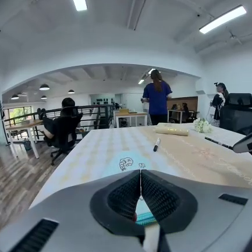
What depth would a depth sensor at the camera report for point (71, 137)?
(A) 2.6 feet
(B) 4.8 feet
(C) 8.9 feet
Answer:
B
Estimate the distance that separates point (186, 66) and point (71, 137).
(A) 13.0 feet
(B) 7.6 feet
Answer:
A
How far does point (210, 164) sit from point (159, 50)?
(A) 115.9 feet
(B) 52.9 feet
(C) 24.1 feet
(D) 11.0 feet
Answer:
D
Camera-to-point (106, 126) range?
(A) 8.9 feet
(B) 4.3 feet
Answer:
A
